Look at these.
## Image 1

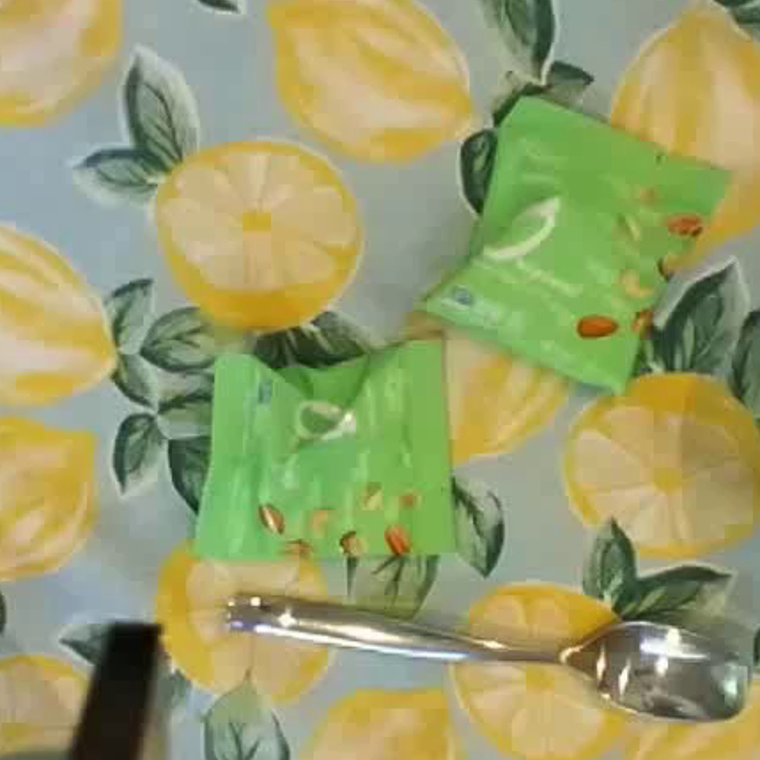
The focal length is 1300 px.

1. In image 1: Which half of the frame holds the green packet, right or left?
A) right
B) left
A) right
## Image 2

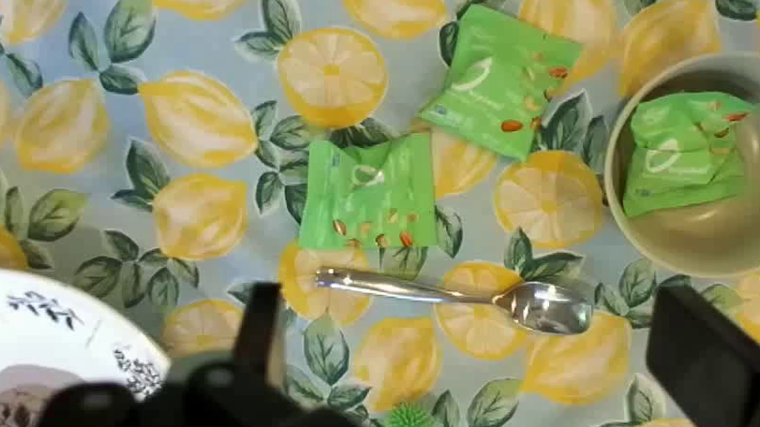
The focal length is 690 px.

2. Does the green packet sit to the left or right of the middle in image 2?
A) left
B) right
B) right
